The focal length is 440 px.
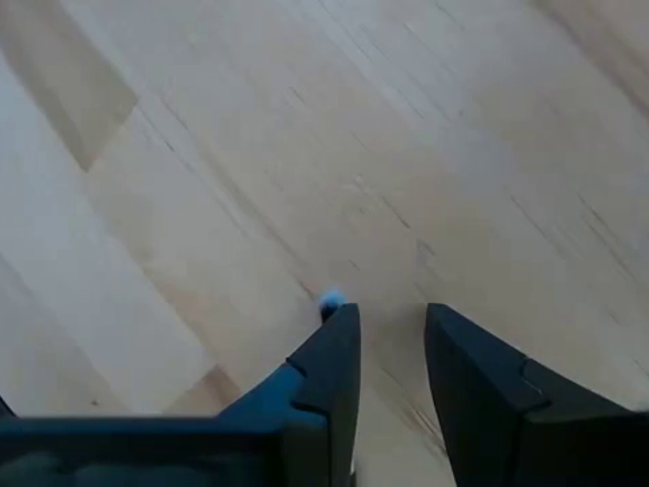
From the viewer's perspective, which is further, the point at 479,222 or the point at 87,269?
the point at 87,269

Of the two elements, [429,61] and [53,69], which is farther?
[53,69]

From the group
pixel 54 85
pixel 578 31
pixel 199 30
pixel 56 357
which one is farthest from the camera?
pixel 56 357

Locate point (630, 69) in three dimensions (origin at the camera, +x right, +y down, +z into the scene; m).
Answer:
(0.059, -0.034, 0.080)

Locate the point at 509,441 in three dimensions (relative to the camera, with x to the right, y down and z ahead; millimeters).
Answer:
(26, 28, 59)

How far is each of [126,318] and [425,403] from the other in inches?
3.75

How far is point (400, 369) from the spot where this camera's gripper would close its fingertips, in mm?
15

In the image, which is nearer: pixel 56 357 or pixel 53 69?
pixel 53 69

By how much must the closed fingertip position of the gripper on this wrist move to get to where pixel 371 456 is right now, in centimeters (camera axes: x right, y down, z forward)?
(-0.6, 4.1, 1.3)

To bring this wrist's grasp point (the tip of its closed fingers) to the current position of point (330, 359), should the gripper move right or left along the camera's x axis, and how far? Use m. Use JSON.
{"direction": "left", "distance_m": 0.018}

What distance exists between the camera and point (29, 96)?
0.137 metres

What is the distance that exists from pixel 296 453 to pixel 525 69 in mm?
84

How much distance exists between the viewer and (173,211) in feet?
0.415

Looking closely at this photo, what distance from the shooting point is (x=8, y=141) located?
144mm

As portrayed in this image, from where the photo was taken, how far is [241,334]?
12.8cm

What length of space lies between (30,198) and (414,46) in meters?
0.128

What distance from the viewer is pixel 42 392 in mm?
166

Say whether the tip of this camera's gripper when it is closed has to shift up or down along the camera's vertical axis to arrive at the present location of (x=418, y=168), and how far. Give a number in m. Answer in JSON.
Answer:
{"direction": "up", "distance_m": 0.036}

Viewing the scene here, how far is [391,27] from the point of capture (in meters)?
0.094

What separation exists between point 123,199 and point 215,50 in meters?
0.052

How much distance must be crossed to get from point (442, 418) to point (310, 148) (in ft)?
0.224

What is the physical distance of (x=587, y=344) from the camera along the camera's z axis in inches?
3.68

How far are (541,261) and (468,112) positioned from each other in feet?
0.119

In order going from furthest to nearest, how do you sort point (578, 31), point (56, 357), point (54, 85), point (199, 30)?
1. point (56, 357)
2. point (54, 85)
3. point (199, 30)
4. point (578, 31)

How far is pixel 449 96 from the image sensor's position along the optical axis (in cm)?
9.3

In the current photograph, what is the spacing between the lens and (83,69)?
127 millimetres

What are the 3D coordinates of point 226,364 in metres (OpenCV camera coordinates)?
(-0.029, 0.036, 0.132)
